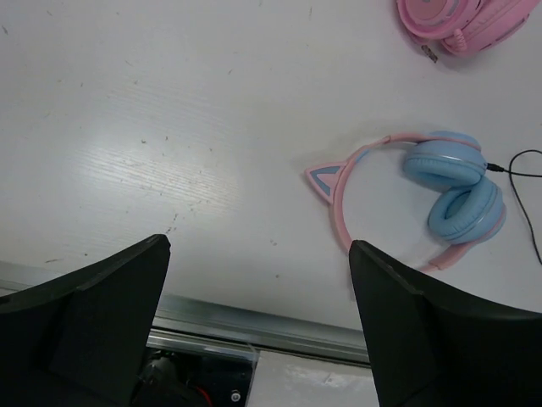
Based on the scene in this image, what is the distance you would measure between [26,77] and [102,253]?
0.678 ft

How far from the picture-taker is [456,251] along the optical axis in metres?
0.438

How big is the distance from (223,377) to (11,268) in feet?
0.850

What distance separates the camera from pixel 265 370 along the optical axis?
15.34 inches

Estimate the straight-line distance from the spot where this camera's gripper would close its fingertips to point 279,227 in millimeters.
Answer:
256

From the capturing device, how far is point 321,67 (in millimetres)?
423

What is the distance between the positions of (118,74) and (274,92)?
7.13 inches

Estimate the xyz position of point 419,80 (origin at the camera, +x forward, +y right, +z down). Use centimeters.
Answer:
(45.0, 20.3, -17.2)

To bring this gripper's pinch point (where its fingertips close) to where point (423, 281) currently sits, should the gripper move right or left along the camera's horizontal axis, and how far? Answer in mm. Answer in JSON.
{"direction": "right", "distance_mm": 49}

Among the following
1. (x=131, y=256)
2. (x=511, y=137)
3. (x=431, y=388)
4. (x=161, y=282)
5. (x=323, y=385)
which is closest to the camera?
(x=431, y=388)

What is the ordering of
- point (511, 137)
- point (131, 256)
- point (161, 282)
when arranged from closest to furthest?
point (131, 256) → point (161, 282) → point (511, 137)

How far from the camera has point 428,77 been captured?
0.453m

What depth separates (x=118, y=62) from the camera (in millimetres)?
375

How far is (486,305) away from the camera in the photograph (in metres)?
0.072

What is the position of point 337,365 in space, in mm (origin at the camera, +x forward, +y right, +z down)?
(410, 82, 197)

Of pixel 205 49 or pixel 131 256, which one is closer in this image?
pixel 131 256

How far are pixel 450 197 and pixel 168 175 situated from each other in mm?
346

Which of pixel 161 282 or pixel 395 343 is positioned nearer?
pixel 395 343

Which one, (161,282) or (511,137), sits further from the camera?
(511,137)

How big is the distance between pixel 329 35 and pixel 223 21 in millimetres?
135

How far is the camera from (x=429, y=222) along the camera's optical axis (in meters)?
0.428

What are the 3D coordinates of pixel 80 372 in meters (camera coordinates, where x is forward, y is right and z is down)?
(0.082, -0.047, 0.041)

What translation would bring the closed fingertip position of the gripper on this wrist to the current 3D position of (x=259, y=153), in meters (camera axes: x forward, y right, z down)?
(0.254, -0.008, -0.080)

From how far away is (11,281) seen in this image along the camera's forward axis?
1.151ft

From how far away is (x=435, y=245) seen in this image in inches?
17.50

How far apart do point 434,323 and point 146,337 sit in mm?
101

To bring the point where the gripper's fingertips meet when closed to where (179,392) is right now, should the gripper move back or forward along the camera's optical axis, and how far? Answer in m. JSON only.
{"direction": "forward", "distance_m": 0.112}
